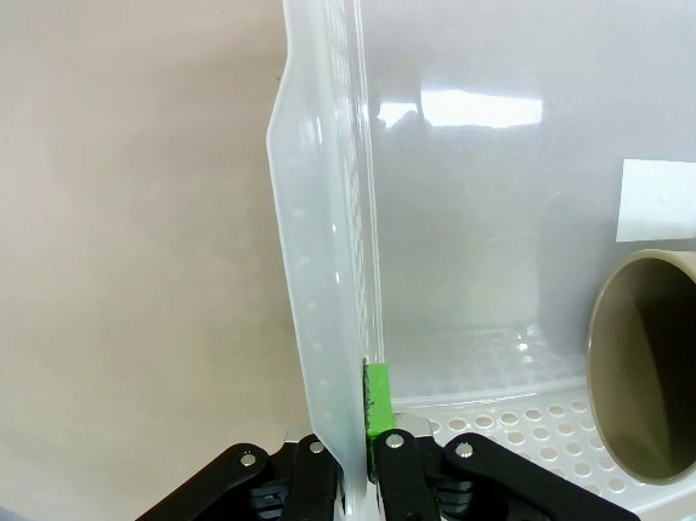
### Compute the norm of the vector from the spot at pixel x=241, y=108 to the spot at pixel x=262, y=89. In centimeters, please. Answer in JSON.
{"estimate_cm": 1.1}

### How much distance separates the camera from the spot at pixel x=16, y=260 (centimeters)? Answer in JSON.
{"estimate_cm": 17.6}

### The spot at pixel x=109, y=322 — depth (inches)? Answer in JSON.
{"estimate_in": 7.3}

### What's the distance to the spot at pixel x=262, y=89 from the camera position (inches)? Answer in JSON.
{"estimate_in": 5.8}

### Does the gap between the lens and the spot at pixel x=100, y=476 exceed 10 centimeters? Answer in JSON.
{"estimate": true}

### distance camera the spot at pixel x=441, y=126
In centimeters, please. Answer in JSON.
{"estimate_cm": 14.6}

